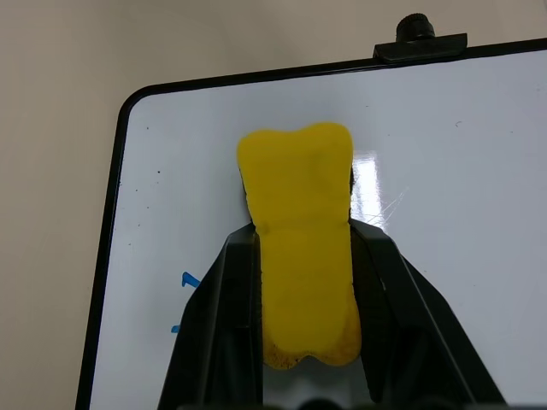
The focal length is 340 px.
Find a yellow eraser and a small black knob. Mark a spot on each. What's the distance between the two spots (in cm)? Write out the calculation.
Yellow eraser: pixel (295, 172), depth ≈ 9.6 cm
Small black knob: pixel (414, 27), depth ≈ 12.8 cm
Offset in the image plane ≈ 7.7 cm
Depth offset = 12.8 - 9.6 = 3.2 cm
Straight-line distance = √(offset in the image plane² + depth offset²) = √(7.7² + 3.2²) = 8.3 cm
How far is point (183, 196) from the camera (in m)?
0.126
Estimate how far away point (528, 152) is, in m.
0.112
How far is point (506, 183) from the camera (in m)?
0.110
